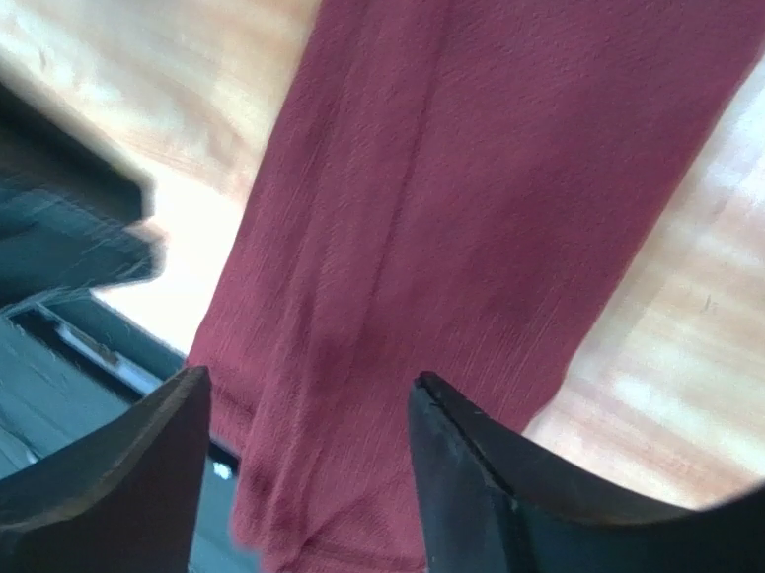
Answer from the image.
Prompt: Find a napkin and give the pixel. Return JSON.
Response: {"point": [486, 180]}

